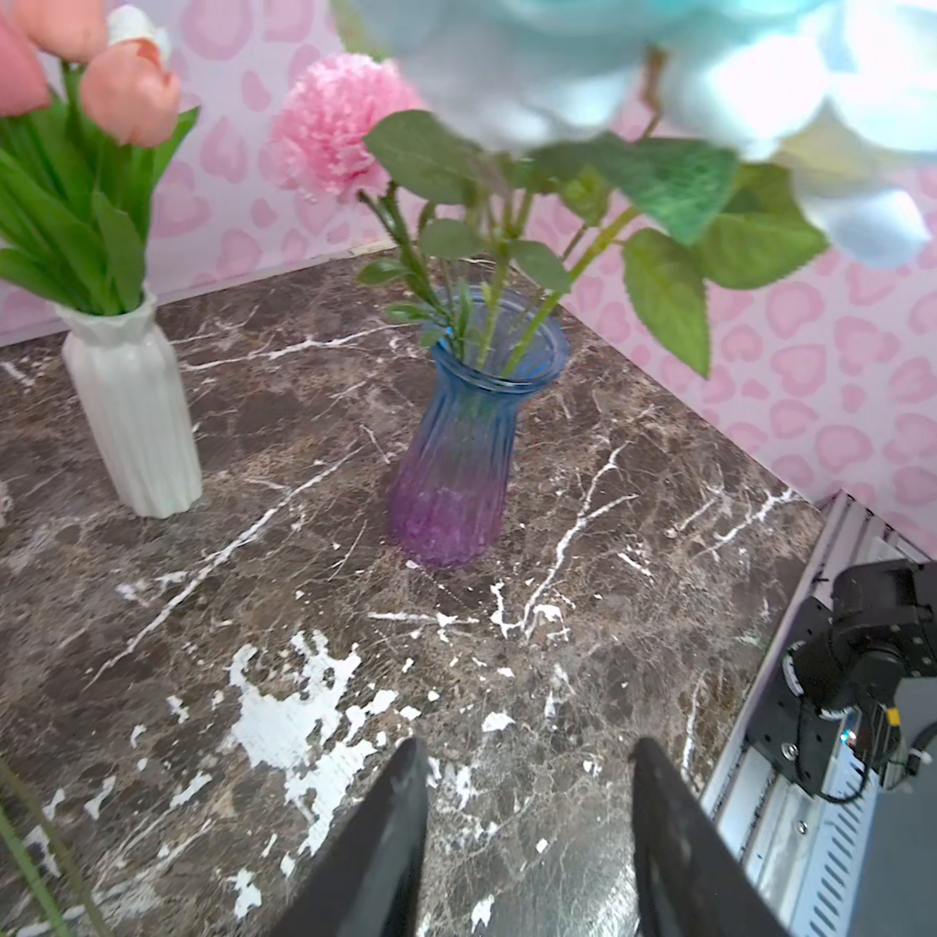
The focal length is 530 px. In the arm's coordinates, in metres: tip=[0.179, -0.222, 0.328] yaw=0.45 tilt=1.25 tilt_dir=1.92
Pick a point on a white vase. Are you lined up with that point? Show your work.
White vase: pixel (133, 404)
Where the gripper would land if lowered straight down: (372, 929)
Gap right in the picture: about -0.215 m
Gap up in the picture: about 0.242 m
Picture right, in the arm's axes = (cos(yaw), sin(yaw)) = (cos(0.45), sin(0.45)) = (0.900, 0.435)
Picture up, in the arm's axes = (-sin(yaw), cos(yaw)) = (-0.435, 0.900)
Move = gap right * picture right + gap up * picture up = -0.215 * (0.900, 0.435) + 0.242 * (-0.435, 0.900) = (-0.299, 0.124) m
Target = tip + move = (0.179, -0.222) + (-0.299, 0.124) = (-0.120, -0.098) m
Length of the move = sqrt((-0.299)^2 + 0.124^2) = 0.324 m
Lined up (within 0.02 m)? 0.324 >= 0.02, so no
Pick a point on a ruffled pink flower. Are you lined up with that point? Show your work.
Ruffled pink flower: pixel (336, 133)
Where the gripper would land if lowered straight down: (372, 929)
Gap right in the picture: about -0.081 m
Gap up in the picture: about 0.193 m
Picture right, in the arm's axes = (cos(yaw), sin(yaw)) = (cos(0.45), sin(0.45)) = (0.900, 0.435)
Picture up, in the arm's axes = (-sin(yaw), cos(yaw)) = (-0.435, 0.900)
Move = gap right * picture right + gap up * picture up = -0.081 * (0.900, 0.435) + 0.193 * (-0.435, 0.900) = (-0.157, 0.138) m
Target = tip + move = (0.179, -0.222) + (-0.157, 0.138) = (0.022, -0.084) m
Length of the move = sqrt((-0.157)^2 + 0.138^2) = 0.209 m
Lined up (within 0.02 m)? 0.209 >= 0.02, so no
